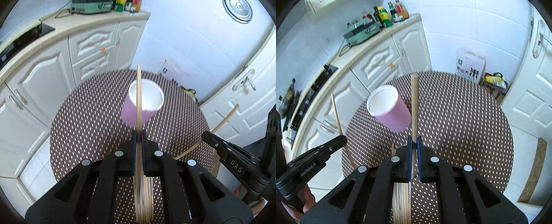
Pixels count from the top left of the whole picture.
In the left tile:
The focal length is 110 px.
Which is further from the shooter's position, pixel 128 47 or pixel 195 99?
pixel 195 99

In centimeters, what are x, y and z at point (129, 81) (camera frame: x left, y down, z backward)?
(3.2, -9.0, -36.7)

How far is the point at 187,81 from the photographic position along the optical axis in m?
1.03

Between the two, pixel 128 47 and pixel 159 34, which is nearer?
pixel 159 34

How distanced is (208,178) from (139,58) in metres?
1.29

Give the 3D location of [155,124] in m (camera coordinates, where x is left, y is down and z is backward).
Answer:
(-0.049, 0.051, -0.314)

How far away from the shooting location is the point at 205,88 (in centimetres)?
94.1

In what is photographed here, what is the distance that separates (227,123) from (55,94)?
1.47 meters

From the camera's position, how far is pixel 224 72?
0.71 meters

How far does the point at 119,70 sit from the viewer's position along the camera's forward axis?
380 millimetres

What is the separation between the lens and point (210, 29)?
0.55 meters

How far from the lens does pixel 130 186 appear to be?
0.684ft

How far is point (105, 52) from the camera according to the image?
73.3 cm

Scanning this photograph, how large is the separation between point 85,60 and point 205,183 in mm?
781

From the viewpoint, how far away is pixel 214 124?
2.860 feet

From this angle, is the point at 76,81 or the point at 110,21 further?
the point at 76,81

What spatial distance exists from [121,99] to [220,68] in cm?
95.3
